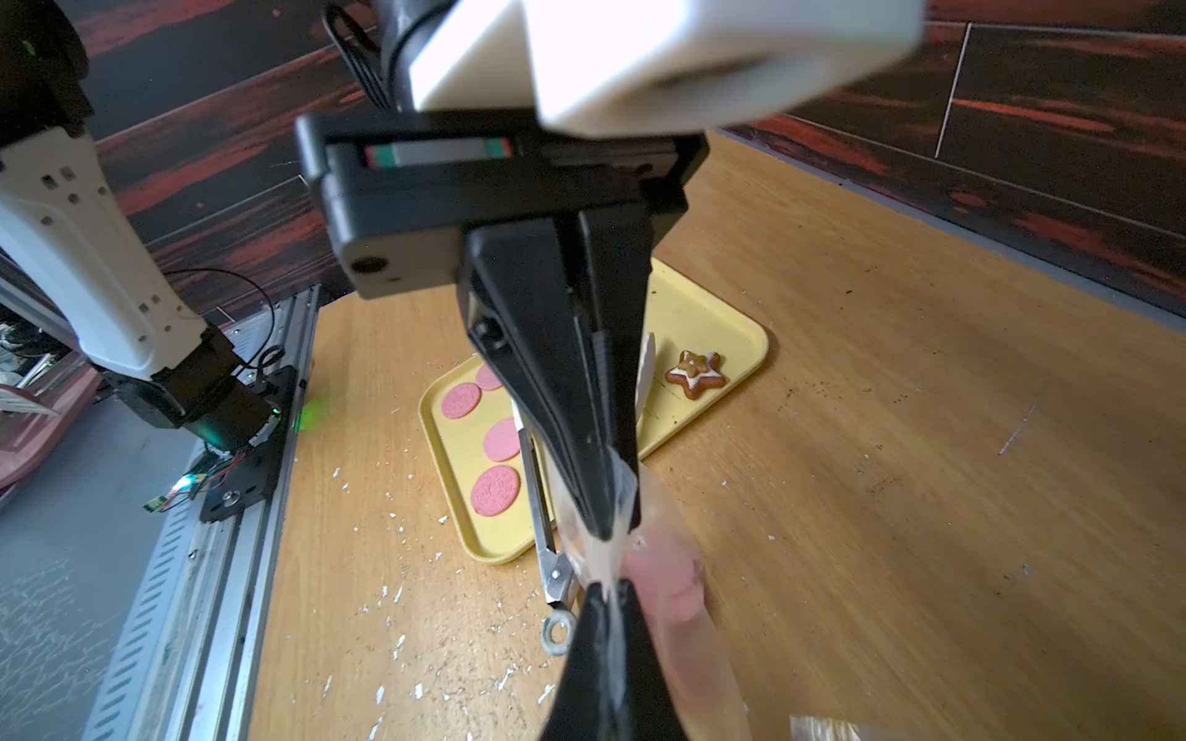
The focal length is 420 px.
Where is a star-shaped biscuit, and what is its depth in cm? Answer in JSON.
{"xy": [693, 374], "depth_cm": 36.1}
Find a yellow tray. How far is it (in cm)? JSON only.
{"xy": [693, 322], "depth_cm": 42.3}
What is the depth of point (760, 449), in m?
0.318
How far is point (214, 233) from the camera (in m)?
0.621
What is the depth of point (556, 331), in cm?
10.3
